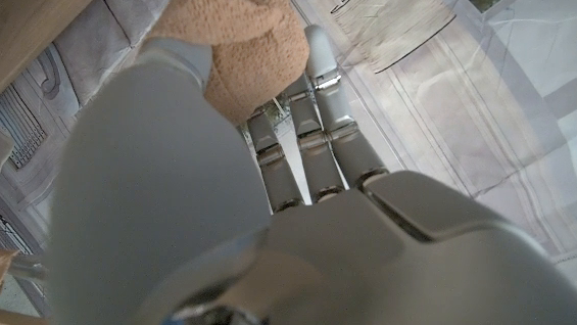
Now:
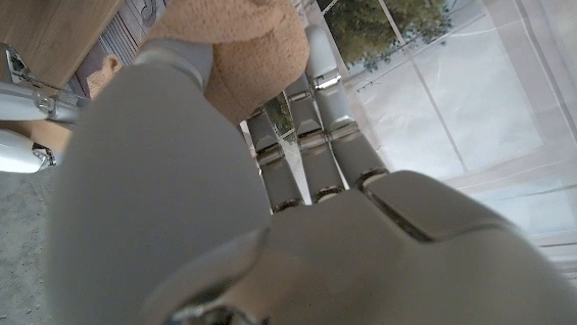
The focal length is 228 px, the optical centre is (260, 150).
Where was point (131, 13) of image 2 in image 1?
[28, 86]
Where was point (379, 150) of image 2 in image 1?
hidden
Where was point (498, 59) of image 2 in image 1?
hidden
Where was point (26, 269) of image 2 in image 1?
out of view
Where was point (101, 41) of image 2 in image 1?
out of view
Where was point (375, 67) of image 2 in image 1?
hidden
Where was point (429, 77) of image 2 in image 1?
hidden
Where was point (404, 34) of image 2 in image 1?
[285, 108]
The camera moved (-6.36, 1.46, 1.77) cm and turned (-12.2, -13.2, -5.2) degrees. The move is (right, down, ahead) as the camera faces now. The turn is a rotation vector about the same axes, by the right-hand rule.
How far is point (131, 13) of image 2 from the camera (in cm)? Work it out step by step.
In image 1: (28, 86)
Lens distortion: small, but non-square pixels can throw off triangulation
Depth by eye: about 58.1 cm
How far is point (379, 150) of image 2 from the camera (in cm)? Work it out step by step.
In image 1: hidden, so can't triangulate
Depth by eye: about 33.8 cm
